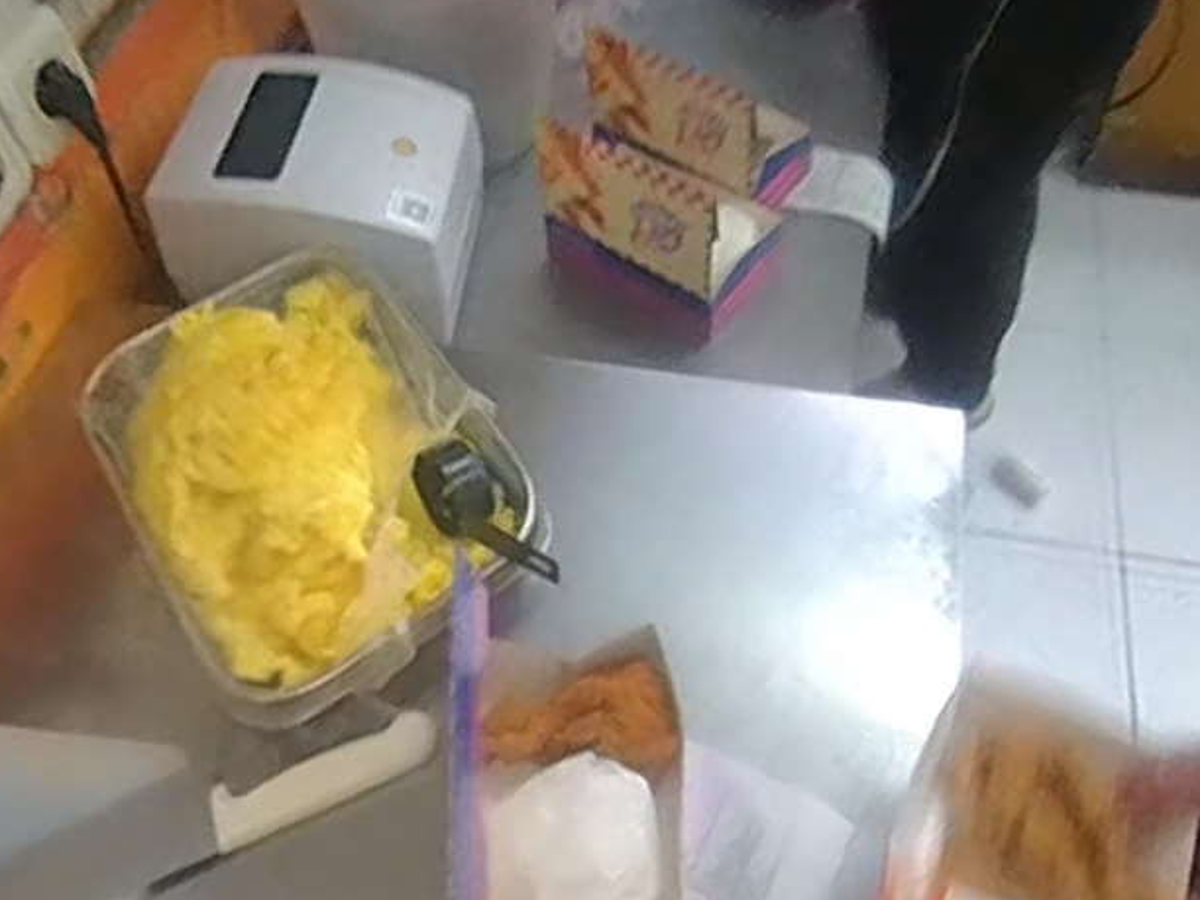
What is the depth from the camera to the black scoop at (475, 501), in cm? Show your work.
Opposite edges: (454, 437), (549, 583)
Actual span across the view ≈ 10.4 cm
Span in pixels = √((549 − 454)² + (583 − 437)²) = 174 px
Focal length ≈ 1160 px
Distance = focal length × actual span / span in pixels = 1160 × 10.4 / 174 = 69.3 cm
